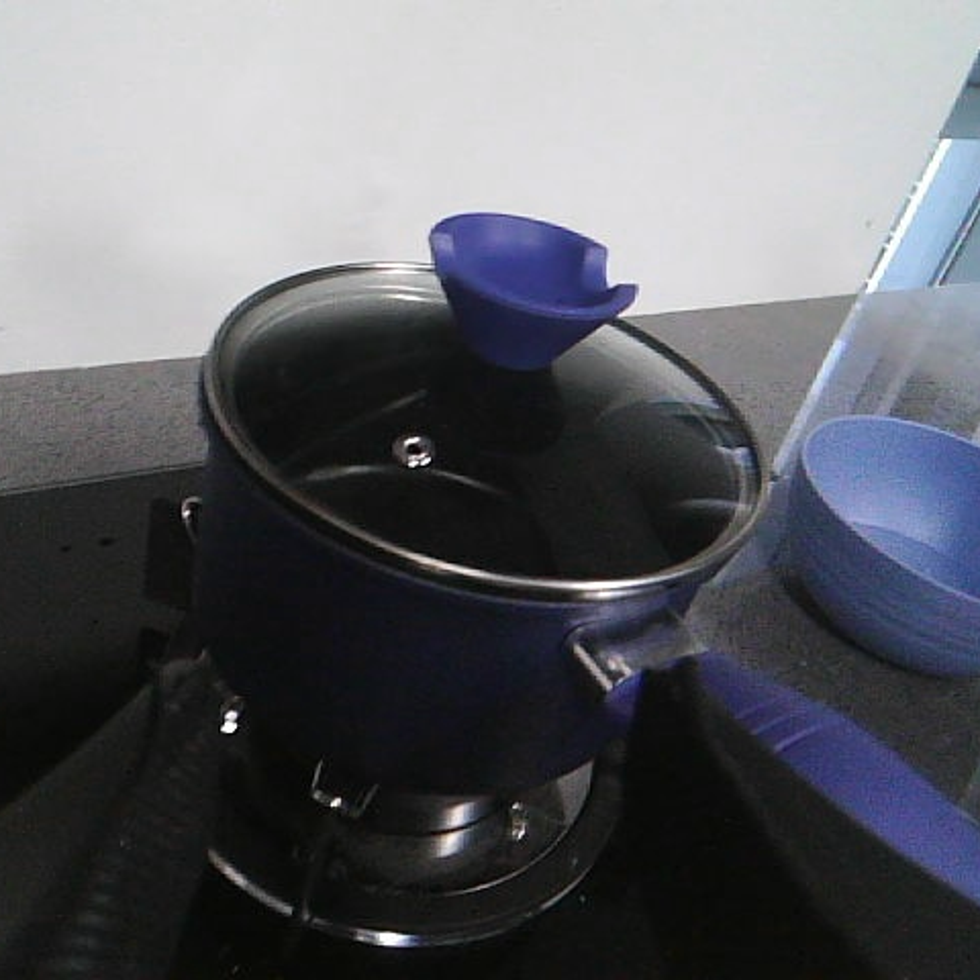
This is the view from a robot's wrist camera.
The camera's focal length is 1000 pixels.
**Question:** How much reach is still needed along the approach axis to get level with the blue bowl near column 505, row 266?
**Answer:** 18.9 centimetres.

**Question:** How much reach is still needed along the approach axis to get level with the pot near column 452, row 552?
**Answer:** 11.3 centimetres.

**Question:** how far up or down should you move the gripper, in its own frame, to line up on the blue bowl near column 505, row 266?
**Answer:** Up: 2.0 centimetres.

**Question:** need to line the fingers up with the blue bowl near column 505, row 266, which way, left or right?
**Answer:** Right.

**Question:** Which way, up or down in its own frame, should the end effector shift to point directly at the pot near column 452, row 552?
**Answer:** Down.

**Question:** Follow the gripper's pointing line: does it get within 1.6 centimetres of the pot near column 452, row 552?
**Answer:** No.

